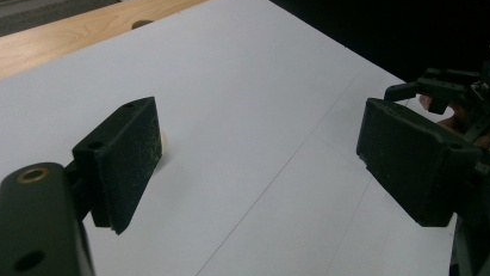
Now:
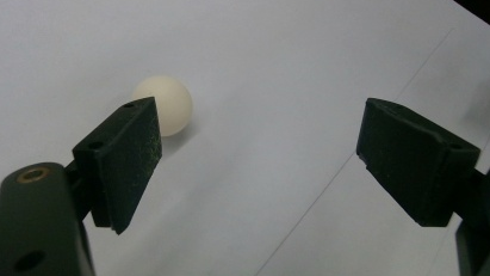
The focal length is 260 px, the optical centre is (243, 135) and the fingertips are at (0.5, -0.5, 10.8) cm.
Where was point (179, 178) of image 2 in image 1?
[159, 192]
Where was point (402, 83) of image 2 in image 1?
[321, 115]
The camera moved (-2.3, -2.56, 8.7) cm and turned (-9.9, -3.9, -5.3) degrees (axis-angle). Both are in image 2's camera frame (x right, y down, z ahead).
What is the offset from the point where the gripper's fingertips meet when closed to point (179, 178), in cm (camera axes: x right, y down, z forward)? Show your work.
Same point in image 1: (159, 192)
Lens distortion: small
Corrected for the turn = (159, 192) rotated by (9.9, 3.9, 5.3) degrees = (177, 139)
Disparity in y = 139 - 178 = -39 px
Pixels from centre = 139 - 135 = 4 px
Depth = (focal length * move down - pixels from centre * move ahead) / disparity = (260 * (-2.56) - 4 * 8.7) / (-39) = (-665.6 - 34.8) / (-39) = -700.4 / (-39) = 18.0 cm
Right of the camera = (x - centre x) * depth / focal length = (179 - 243) * 18.0 / 260 = -4.4 cm
Down from the camera = (y - centre y) * depth / focal length = (178 - 135) * 18.0 / 260 = 3.0 cm
Offset = (right, down, depth) - fingertips = (-4.4, 3.0, 18.0) - (0.5, -0.5, 10.8) = (-4.9, 3.5, 7.2) cm
Between the fingers? no
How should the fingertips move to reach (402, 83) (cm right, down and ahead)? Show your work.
Same point in image 1: (321, 115)
Lens distortion: small
Corrected for the turn = (321, 115) rotated by (9.9, 3.9, 5.3) degrees = (347, 76)
Disparity in x = 347 - 402 = -55 px
Pixels from centre = 347 - 243 = 104 px
Depth = (focal length * move right - pixels from centre * move ahead) / disparity = (260 * (-2.3) - 104 * 8.7) / (-55) = (-598 - 904.8) / (-55) = -1502.8 / (-55) = 27.3 cm
Right of the camera: about 16.9 cm
Down from the camera: about -5.5 cm
Offset = (right, down, depth) - fingertips = (16.9, -5.5, 27.3) - (0.5, -0.5, 10.8) = (16.4, -5.0, 16.5) cm
Between the fingers? no
